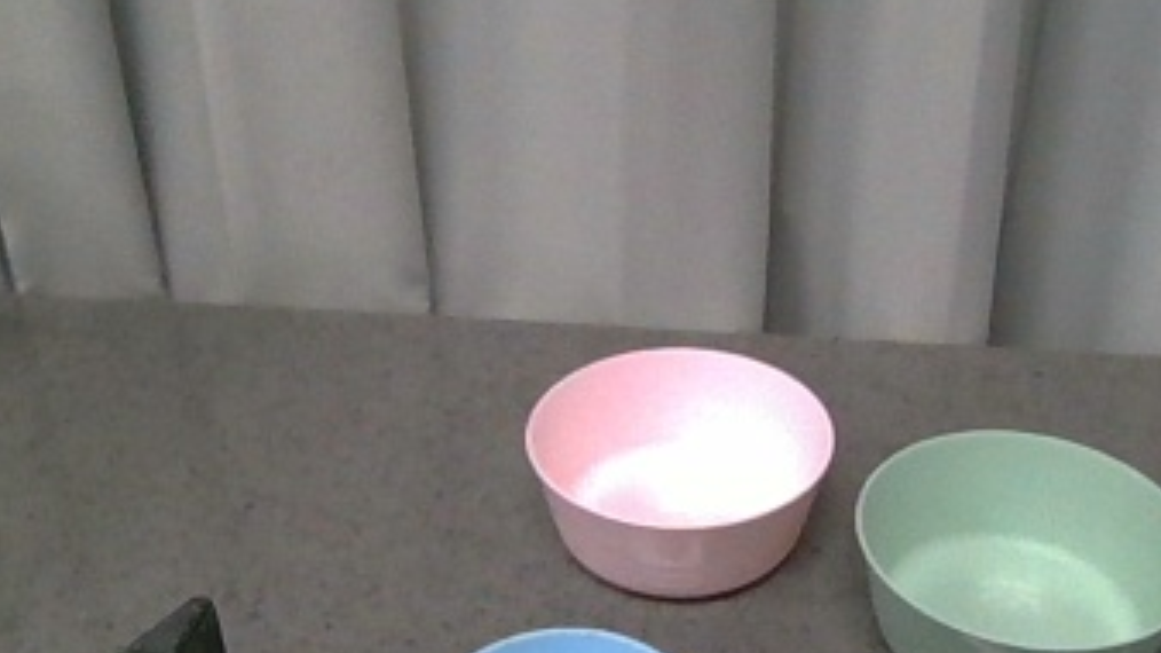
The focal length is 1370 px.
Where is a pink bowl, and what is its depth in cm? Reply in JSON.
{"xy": [681, 458], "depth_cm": 58.7}
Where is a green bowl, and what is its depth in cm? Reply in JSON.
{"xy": [1032, 568], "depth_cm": 52.5}
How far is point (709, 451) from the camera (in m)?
0.587
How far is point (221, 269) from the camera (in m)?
0.714
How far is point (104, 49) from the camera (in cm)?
64.9
